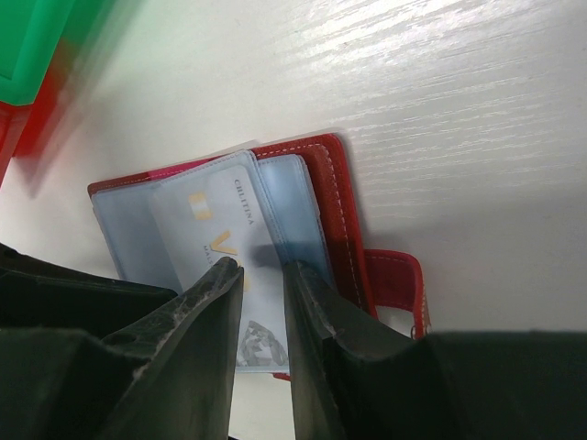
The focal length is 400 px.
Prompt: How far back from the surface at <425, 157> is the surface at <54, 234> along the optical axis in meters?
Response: 0.153

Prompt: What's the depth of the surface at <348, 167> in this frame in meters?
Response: 0.130

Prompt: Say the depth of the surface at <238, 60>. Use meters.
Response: 0.137

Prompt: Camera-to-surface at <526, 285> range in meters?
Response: 0.115

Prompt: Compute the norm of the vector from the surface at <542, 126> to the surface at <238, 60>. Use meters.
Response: 0.095

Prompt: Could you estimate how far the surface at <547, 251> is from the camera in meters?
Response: 0.109

